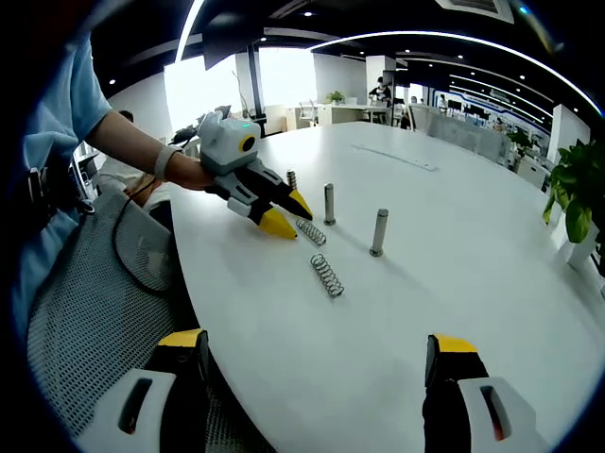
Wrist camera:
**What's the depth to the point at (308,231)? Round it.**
About 10 inches.

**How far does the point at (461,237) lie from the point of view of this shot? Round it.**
About 10 inches.

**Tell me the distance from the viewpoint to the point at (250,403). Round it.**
About 5 inches.

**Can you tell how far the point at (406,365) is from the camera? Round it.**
About 5 inches.

